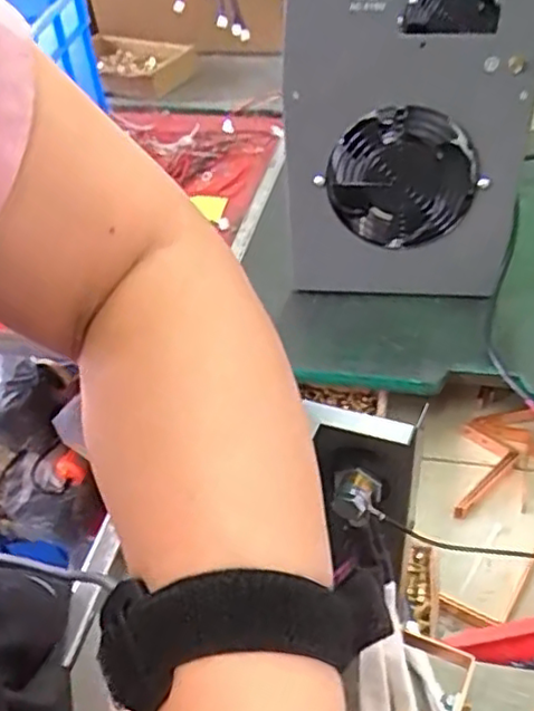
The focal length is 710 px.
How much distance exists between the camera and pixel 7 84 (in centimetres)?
19.7

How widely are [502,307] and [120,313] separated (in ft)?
2.199

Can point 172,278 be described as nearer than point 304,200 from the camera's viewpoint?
Yes

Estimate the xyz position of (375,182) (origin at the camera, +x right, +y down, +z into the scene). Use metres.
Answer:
(0.111, -0.171, 0.746)

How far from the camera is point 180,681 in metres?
0.169

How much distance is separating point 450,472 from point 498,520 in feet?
0.275

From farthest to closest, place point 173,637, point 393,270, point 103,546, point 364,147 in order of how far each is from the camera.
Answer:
point 393,270
point 364,147
point 103,546
point 173,637

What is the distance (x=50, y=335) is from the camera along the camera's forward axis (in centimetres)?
23.6

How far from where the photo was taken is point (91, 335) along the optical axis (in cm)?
22.7

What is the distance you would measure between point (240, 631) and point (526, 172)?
0.956 metres

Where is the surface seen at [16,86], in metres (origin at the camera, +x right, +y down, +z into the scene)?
(-0.065, -0.069, 0.199)

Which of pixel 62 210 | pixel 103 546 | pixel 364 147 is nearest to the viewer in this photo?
pixel 62 210

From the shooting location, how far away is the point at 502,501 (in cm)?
69.8

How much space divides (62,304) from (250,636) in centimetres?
11.7

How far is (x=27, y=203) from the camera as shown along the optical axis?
0.209 m

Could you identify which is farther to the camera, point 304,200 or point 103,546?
point 304,200

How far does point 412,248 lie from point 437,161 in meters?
0.092

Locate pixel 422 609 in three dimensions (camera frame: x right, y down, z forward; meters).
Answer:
(0.135, 0.220, 0.586)

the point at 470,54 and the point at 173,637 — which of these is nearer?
the point at 173,637

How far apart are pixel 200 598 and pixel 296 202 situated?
658mm

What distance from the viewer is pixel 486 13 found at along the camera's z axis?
1.074 m

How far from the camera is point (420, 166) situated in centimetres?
73.5

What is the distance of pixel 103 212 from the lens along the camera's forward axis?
0.217 metres
